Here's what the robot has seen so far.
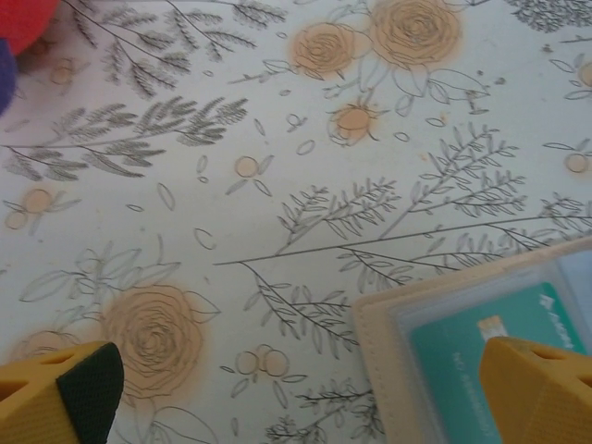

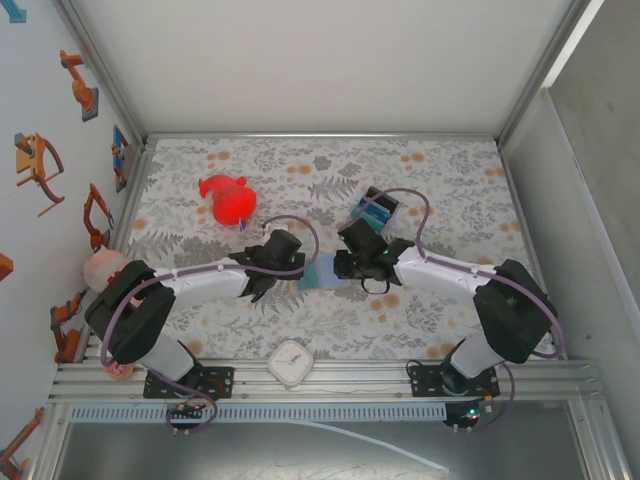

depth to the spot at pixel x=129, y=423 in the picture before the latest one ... 13.1 cm
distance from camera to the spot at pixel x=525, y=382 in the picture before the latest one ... 7.6 cm
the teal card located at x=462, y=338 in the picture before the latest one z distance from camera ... 13.1 cm
